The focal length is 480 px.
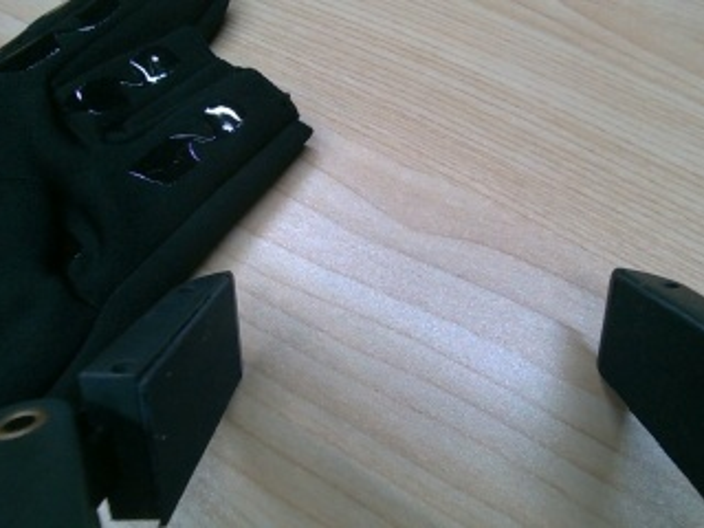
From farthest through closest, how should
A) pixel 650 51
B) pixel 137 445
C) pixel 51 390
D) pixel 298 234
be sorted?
pixel 650 51, pixel 298 234, pixel 51 390, pixel 137 445

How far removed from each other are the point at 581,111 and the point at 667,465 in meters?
0.099

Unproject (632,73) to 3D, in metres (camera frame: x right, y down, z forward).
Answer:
(0.089, -0.060, 0.146)

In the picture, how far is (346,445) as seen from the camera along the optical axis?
0.098m

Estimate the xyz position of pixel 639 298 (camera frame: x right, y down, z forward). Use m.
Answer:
(0.049, 0.006, 0.078)

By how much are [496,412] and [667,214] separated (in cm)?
7.2

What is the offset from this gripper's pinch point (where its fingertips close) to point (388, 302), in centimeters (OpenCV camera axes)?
(-0.6, 0.1, 0.1)

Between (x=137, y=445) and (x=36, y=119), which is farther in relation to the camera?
(x=36, y=119)

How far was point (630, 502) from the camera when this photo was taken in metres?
0.090

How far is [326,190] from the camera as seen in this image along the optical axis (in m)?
0.129

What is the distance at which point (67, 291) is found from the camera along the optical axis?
0.333 ft

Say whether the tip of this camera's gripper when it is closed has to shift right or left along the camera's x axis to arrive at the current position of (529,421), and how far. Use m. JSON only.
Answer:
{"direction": "right", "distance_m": 0.023}

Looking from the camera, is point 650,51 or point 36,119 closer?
point 36,119

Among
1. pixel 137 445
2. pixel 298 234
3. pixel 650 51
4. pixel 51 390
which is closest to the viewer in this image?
pixel 137 445

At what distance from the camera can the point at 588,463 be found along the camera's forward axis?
3.71 inches

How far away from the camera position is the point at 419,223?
4.86 inches

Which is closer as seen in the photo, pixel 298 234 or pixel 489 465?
pixel 489 465

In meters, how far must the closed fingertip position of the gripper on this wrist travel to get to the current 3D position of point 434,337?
0.010

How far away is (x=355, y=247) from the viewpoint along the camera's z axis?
12.1 centimetres

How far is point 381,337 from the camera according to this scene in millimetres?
109

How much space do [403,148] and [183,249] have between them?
0.220 feet

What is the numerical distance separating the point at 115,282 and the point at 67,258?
0.015 metres

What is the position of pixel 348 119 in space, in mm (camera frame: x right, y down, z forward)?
(-1, -43, 142)

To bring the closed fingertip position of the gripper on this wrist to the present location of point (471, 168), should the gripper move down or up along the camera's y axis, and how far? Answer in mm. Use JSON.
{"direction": "up", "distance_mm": 35}

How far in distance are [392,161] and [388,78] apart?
3.4cm

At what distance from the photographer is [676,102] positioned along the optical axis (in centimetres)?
13.9
